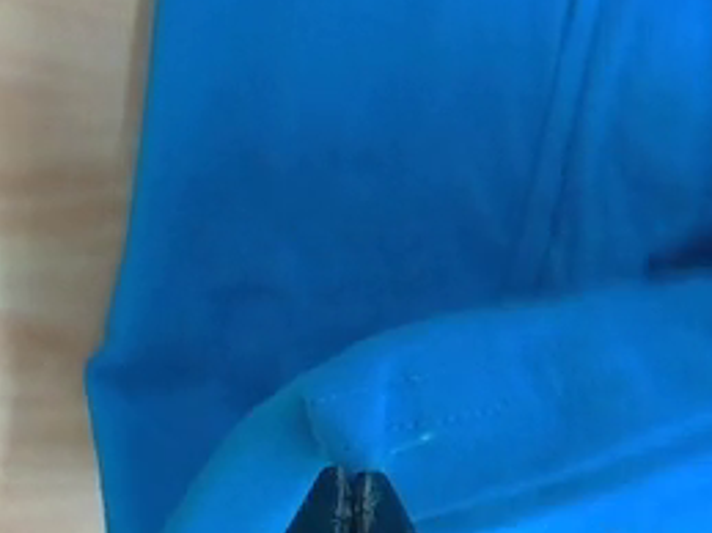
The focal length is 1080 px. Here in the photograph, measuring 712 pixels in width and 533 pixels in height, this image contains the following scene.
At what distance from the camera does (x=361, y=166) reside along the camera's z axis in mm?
267

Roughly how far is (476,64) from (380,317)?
0.222 feet

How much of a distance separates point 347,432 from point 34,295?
10.0 centimetres

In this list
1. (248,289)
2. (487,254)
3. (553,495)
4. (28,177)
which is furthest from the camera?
(487,254)

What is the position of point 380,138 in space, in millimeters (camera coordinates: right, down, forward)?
(6, -31, 267)

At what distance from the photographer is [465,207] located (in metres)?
0.280

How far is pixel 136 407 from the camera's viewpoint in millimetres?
254

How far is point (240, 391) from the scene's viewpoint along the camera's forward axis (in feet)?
0.871

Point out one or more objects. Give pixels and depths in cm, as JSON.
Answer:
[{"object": "blue cloth", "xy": [562, 105], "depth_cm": 28.3}]

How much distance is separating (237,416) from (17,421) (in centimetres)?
5.2

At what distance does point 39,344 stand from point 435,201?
10.4 centimetres

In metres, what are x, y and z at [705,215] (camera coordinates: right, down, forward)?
(0.099, -0.014, 0.306)

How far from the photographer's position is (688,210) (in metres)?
0.305

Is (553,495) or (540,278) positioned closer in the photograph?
(553,495)

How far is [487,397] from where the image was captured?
0.645ft

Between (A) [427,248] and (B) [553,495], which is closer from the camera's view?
(B) [553,495]

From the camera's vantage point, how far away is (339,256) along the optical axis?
0.270 m

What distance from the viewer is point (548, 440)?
0.686 ft
